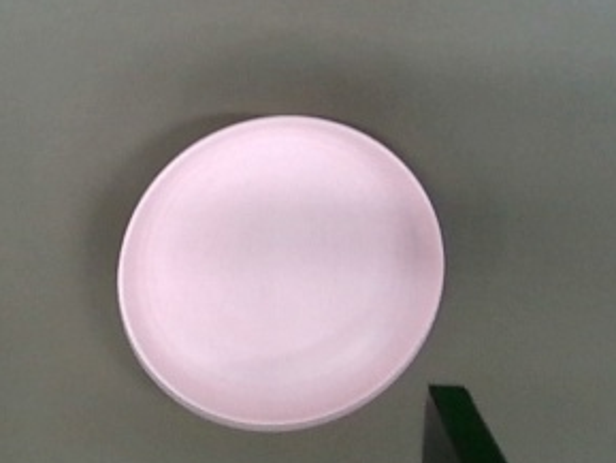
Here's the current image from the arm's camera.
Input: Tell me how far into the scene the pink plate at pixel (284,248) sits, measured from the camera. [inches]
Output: Roughly 20 in.
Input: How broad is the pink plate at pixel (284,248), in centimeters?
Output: Roughly 20 cm.
